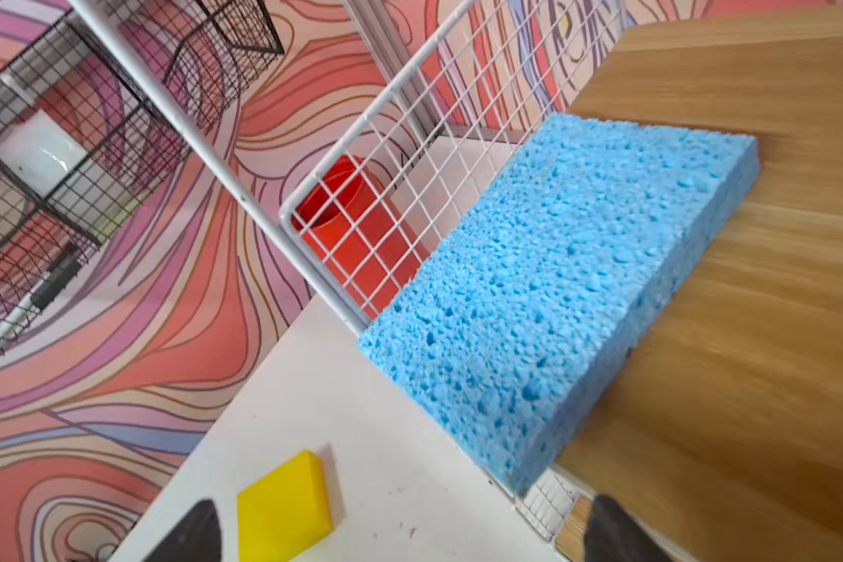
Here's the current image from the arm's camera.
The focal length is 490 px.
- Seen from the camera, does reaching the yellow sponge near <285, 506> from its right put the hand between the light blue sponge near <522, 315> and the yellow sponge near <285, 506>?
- Yes
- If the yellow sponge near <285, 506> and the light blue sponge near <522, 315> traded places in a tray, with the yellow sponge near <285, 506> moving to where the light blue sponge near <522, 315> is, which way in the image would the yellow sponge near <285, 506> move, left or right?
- Right
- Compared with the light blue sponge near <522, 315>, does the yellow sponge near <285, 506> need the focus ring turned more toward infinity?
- Yes
